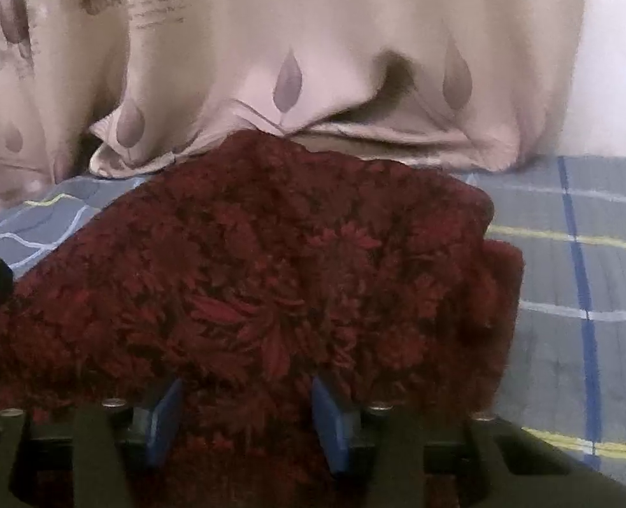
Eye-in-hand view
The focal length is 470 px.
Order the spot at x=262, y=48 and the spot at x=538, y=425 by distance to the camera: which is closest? the spot at x=538, y=425
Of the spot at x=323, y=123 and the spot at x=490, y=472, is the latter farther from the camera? no
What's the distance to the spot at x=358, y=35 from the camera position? roughly 0.518m
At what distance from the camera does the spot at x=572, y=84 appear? roughly 0.455m
